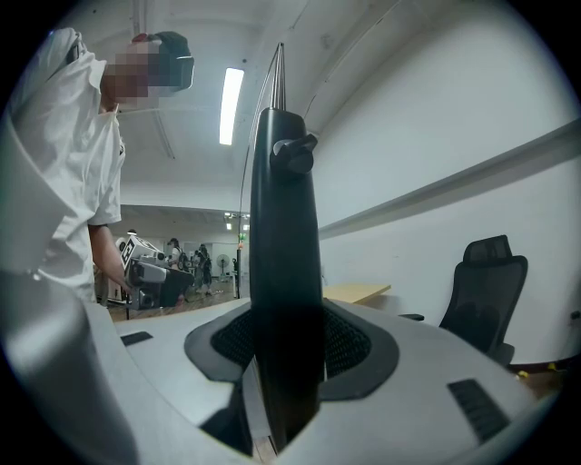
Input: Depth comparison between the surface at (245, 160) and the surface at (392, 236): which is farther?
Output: The surface at (245, 160).
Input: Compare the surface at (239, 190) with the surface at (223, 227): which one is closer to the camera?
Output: The surface at (239, 190).
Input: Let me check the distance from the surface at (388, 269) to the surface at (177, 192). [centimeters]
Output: 403 cm.
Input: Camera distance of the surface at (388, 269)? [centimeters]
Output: 116 cm.
